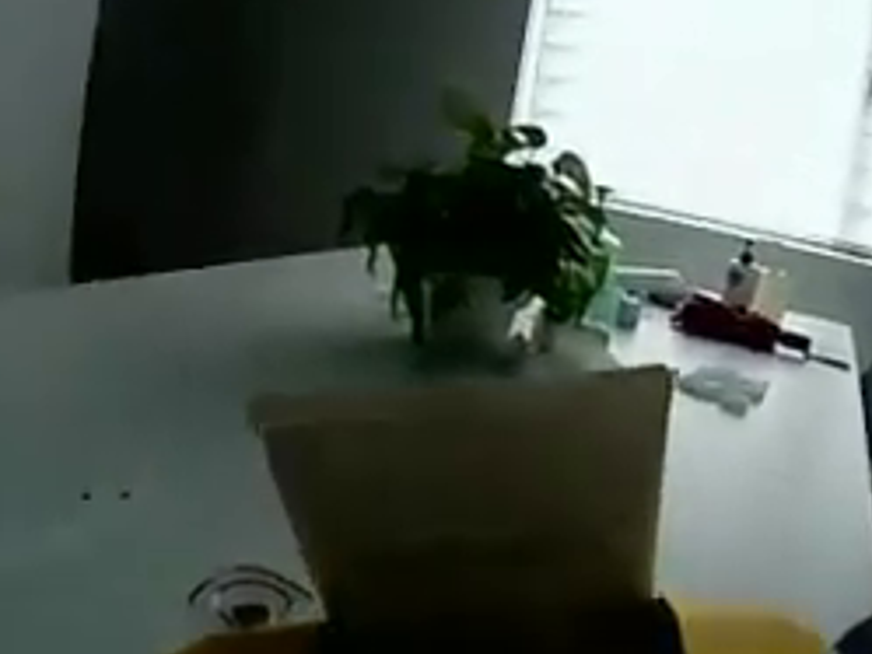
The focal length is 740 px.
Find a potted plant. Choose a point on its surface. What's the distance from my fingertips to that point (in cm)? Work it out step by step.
Where the fingertips would meet: at (482, 553), depth ~ 12.4 cm
Potted plant: at (488, 232), depth ~ 101.4 cm
Ahead = object depth - fingertip depth = 101.4 - 12.4 = 89.0 cm
Right of the fingertips ~ -0.9 cm
Down from the fingertips ~ -10.0 cm
Straight-line distance = sqrt(ahead**2 + right**2 + down**2) = sqrt(89.0**2 + (-0.9)**2 + (-10.0)**2) = 89.6 cm
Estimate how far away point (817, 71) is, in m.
2.235
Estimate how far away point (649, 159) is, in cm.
252.0
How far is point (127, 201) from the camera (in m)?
3.501
